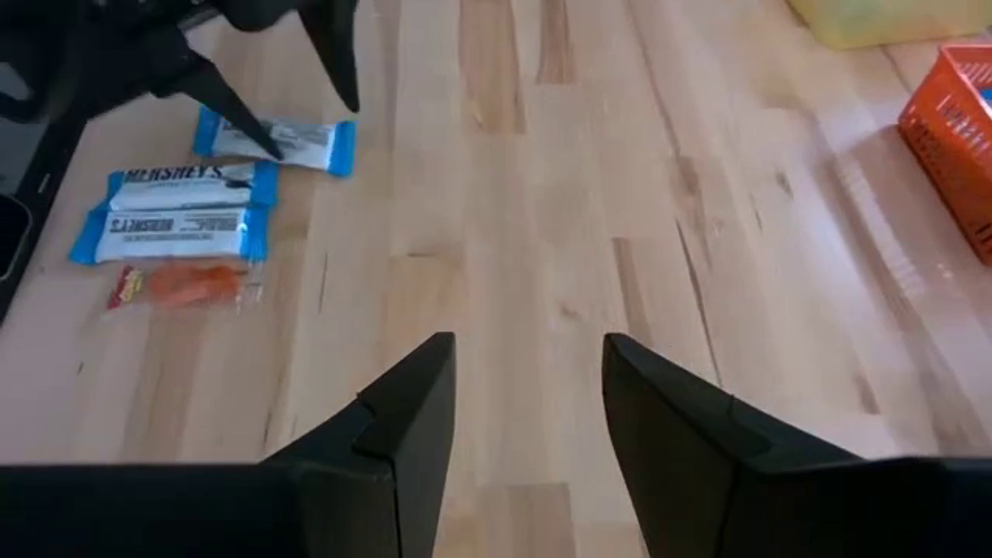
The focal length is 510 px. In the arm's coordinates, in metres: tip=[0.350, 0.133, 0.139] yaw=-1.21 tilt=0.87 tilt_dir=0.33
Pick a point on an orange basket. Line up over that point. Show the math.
Orange basket: pixel (946, 118)
Going straight down, the gripper lands at: (505, 467)
Gap right in the picture ≈ 0.291 m
Gap up in the picture ≈ 0.215 m
Picture right, in the arm's axes = (cos(yaw), sin(yaw)) = (cos(-1.21), sin(-1.21)) = (0.353, -0.936)
Picture up, in the arm's axes = (-sin(yaw), cos(yaw)) = (0.936, 0.353)
Move = gap right · picture right + gap up · picture up = 0.291 · (0.353, -0.936) + 0.215 · (0.936, 0.353) = (0.304, -0.196) m
Goal = tip + move = (0.350, 0.133) + (0.304, -0.196) = (0.654, -0.063) m
Length of the move = √(0.304² + (-0.196)²) = 0.362 m
Lined up already (within 0.02 m)? 0.362 ≥ 0.02, so no
